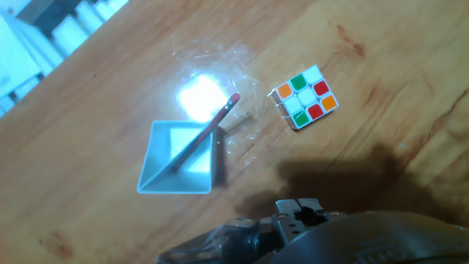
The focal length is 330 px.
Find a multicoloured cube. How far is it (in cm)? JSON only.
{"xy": [303, 96], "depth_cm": 38.1}
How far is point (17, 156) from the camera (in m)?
0.440
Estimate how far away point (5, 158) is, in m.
0.440
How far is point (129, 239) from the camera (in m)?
0.441
